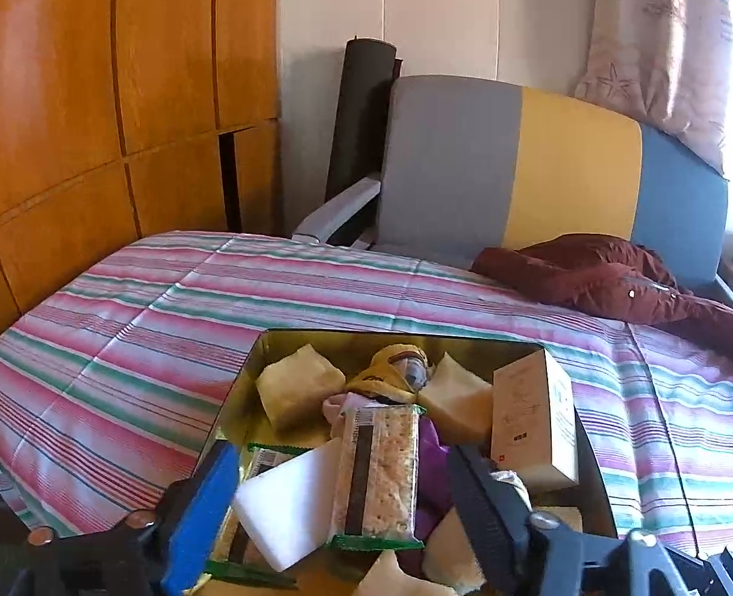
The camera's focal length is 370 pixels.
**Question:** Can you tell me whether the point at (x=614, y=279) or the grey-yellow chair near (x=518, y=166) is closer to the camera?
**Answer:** point at (x=614, y=279)

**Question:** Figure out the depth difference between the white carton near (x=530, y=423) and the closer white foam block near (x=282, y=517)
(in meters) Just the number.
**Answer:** 0.041

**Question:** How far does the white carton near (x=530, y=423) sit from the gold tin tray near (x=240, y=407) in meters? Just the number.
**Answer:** 0.223

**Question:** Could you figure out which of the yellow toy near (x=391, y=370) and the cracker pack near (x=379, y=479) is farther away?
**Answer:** yellow toy

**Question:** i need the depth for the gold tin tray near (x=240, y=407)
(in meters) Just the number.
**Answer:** 0.281

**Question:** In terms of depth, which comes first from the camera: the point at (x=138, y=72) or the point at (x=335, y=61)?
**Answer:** point at (x=138, y=72)

